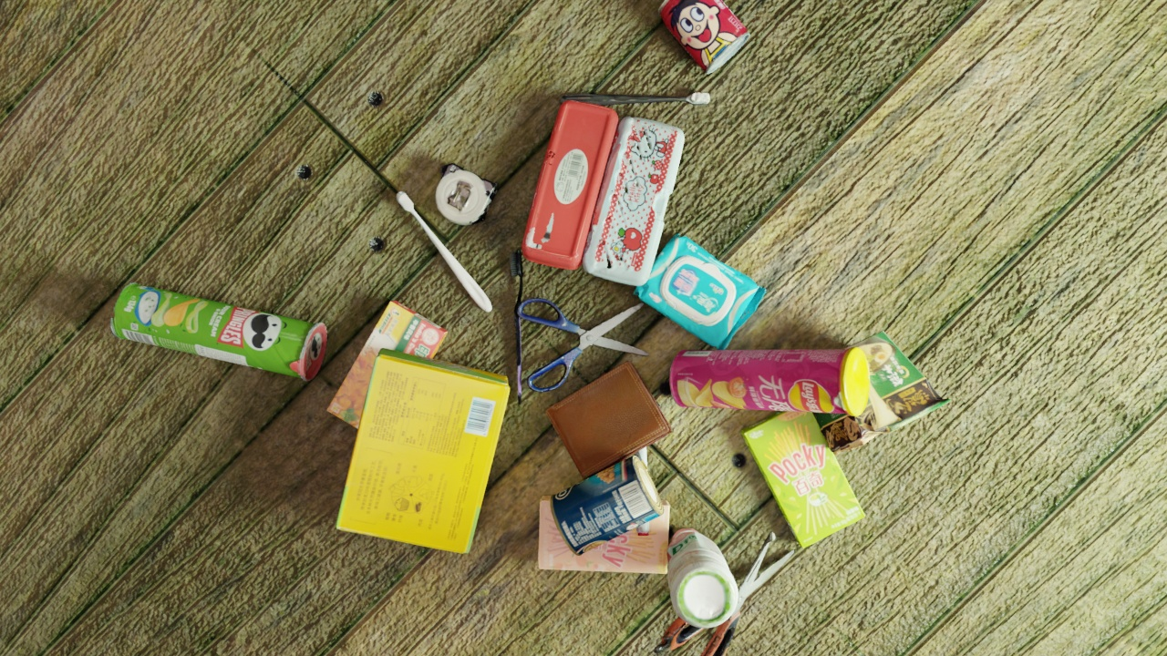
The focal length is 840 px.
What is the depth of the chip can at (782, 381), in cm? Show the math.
Opposite edges: (668, 381), (869, 381)
Real size parallel to the image plane ≈ 22.2 cm
Apparent size = 869 − 668 = 201 px
Distance from the camera = focal length × real size / apparent size = 840 × 22.2 / 201 = 92.8 cm
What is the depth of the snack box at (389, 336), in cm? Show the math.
Opposite edges: (420, 314), (352, 427)
Real size parallel to the image plane ≈ 15.9 cm
Apparent size = √((420 − 352)² + (427 − 314)²) = 132 px
Distance from the camera = focal length × real size / apparent size = 840 × 15.9 / 132 = 101.2 cm
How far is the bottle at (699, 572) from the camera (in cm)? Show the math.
Opposite edges: (691, 528), (709, 628)
Real size parallel to the image plane ≈ 11.3 cm
Apparent size = √((709 − 691)² + (628 − 528)²) = 102 px
Distance from the camera = focal length × real size / apparent size = 840 × 11.3 / 102 = 93.1 cm
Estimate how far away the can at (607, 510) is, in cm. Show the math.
Opposite edges: (558, 529), (653, 482)
Real size parallel to the image plane ≈ 12.0 cm
Apparent size = √((653 − 558)² + (529 − 482)²) = 106 px
Distance from the camera = focal length × real size / apparent size = 840 × 12.0 / 106 = 95.1 cm
